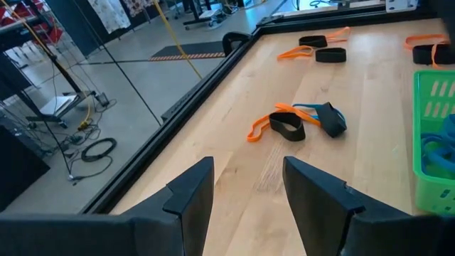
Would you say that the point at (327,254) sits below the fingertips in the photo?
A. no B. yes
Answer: B. yes
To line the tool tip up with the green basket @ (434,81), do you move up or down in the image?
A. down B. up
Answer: B. up
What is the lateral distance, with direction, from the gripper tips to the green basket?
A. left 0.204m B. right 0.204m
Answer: B. right 0.204m
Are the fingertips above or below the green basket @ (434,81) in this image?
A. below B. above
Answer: A. below
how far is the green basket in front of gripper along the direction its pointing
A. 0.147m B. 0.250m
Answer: A. 0.147m
